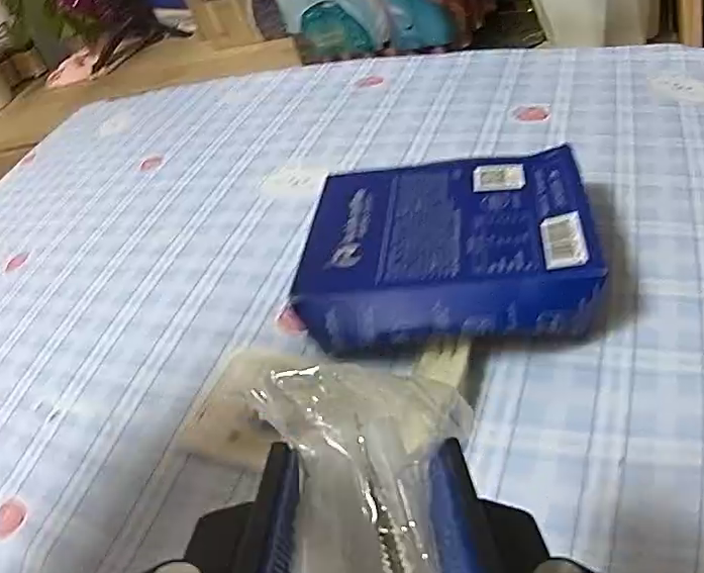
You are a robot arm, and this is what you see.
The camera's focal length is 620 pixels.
What depth does the camera see the blue box @ (449, 253) at? [cm] Answer: 30.3
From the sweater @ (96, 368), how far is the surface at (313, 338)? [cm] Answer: Sweater not found.
